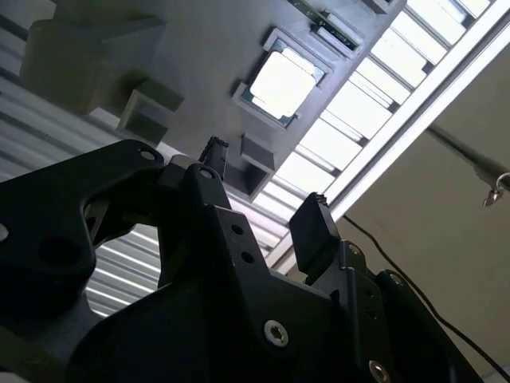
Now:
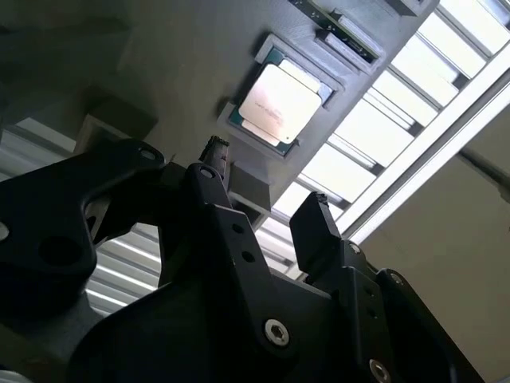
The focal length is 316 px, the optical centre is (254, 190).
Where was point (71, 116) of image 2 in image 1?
[113, 95]
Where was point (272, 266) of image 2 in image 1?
[275, 228]
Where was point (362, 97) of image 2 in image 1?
[348, 79]
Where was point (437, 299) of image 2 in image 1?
[433, 290]
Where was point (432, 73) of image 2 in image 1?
[404, 60]
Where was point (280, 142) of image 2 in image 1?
[283, 115]
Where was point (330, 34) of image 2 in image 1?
[321, 28]
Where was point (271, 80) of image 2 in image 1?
[275, 65]
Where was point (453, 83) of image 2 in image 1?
[422, 69]
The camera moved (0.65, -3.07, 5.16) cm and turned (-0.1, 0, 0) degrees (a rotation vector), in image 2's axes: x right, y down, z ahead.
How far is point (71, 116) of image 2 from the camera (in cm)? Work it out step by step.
Match in image 1: (113, 95)
Lens distortion: small
Corrected for the turn = (113, 95) rotated by (0.1, 0, 0) degrees = (113, 94)
Disparity in x = 113 - 71 = 42 px
Pixels from centre = 113 - 254 = -141 px
Depth = (focal length * move right - pixels from centre * move ahead) / disparity = (316 * 0.65 - (-141) * 5.16) / 42 = (205.4 - (-727.56)) / 42 = 932.96 / 42 = 22.2 cm
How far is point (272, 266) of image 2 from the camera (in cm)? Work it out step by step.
Match in image 1: (275, 228)
Lens distortion: small
Corrected for the turn = (275, 228) rotated by (0.1, 0, 0) degrees = (275, 227)
Disparity in y = 227 - 266 = -39 px
Pixels from centre = 227 - 190 = 37 px
Depth = (focal length * move down - pixels from centre * move ahead) / disparity = (316 * (-3.07) - 37 * 5.16) / (-39) = (-970.12 - 190.92) / (-39) = -1161.04 / (-39) = 29.8 cm
